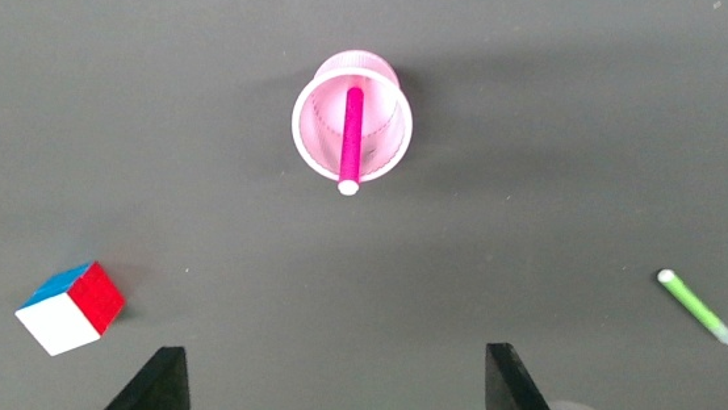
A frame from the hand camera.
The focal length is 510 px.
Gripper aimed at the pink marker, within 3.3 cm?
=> nope
